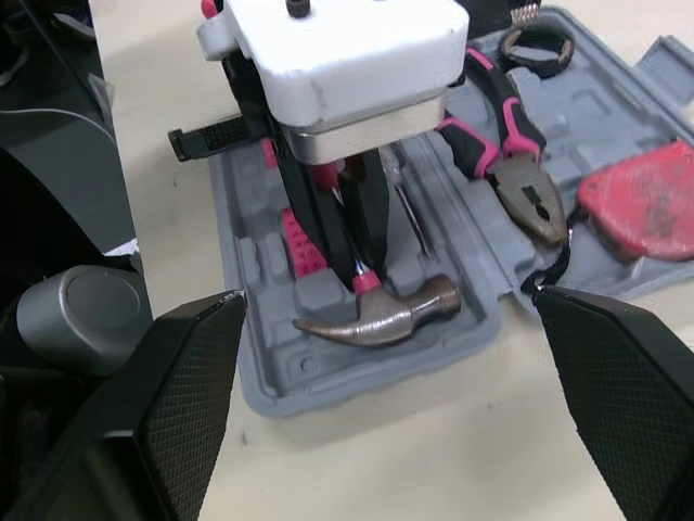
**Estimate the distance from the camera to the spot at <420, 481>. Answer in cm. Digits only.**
16.6

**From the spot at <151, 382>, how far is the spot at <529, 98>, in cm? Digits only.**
25.1

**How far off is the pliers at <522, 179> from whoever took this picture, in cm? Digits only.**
21.4

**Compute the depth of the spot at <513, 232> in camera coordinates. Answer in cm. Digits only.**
20.3

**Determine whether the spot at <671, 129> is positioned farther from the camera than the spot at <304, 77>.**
Yes.

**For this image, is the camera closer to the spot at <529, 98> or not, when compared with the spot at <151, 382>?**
No.

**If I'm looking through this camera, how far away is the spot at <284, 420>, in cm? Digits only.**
18.7

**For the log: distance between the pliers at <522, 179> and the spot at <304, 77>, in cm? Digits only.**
16.0

